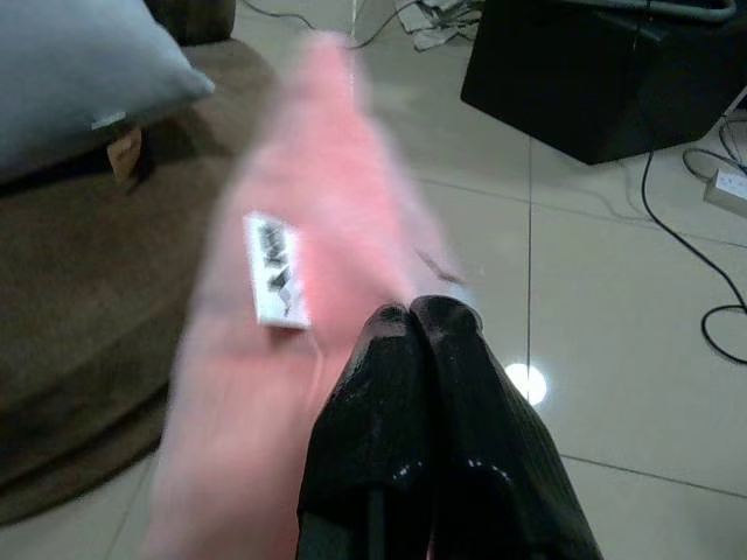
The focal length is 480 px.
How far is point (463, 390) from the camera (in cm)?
6.4
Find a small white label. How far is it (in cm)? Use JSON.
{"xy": [273, 268], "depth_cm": 13.2}
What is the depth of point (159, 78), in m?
0.41
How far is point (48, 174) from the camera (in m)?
0.46
